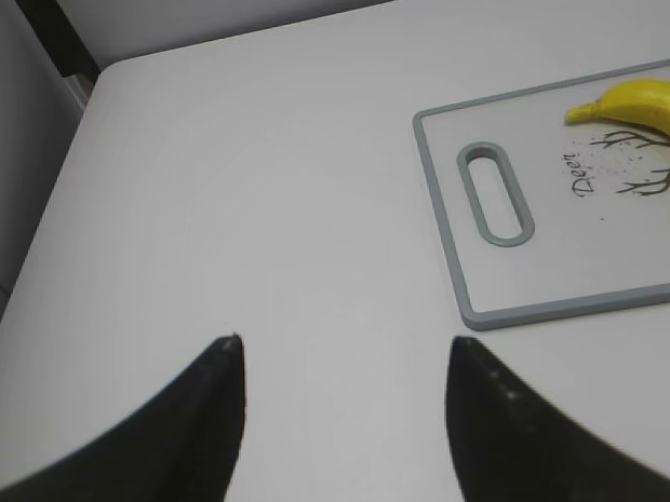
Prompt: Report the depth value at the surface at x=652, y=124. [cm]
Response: Approx. 41.2 centimetres

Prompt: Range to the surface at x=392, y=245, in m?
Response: Approx. 0.410 metres

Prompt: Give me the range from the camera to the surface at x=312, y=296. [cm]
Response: Approx. 39.6 centimetres

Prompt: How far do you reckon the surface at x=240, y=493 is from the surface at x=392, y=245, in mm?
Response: Approx. 200 millimetres

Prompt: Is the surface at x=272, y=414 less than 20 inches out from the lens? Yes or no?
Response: Yes

